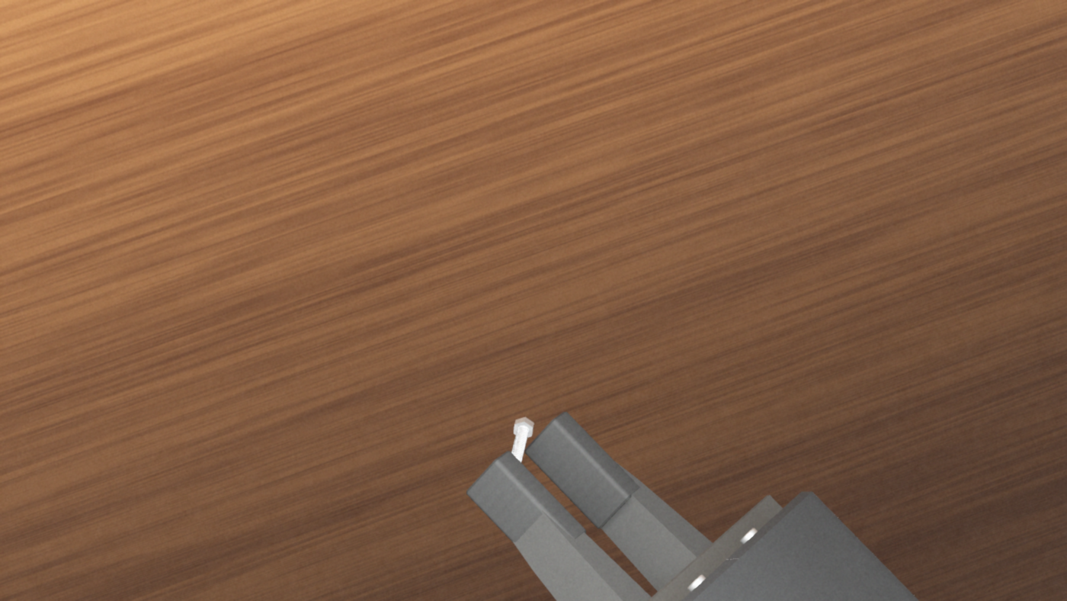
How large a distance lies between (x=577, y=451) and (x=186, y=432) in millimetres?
198

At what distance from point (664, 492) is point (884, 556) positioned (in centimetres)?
31.0

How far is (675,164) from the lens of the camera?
2.719 feet

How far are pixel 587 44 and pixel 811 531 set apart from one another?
135 millimetres

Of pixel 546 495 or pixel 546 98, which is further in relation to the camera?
pixel 546 98

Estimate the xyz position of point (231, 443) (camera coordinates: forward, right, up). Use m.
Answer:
(0.911, -0.095, -0.045)

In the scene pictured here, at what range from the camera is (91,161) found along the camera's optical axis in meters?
0.683

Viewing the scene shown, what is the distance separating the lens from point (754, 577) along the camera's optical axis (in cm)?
69.1

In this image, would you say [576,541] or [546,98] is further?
[546,98]

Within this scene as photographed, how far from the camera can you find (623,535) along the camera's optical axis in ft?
2.393

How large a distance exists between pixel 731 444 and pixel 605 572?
17.64 inches

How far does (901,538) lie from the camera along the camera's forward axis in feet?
4.668

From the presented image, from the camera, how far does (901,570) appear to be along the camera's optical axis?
149.7 cm

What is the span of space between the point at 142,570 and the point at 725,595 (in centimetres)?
37.1

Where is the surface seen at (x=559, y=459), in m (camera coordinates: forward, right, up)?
(0.729, 0.006, -0.040)

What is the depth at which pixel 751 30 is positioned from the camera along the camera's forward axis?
75.9 centimetres

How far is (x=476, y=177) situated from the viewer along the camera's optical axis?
0.782m

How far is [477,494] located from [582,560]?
0.103 ft

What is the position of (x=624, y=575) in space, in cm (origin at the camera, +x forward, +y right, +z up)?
(69.7, 2.2, -6.6)

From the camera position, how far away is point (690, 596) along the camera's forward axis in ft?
2.200
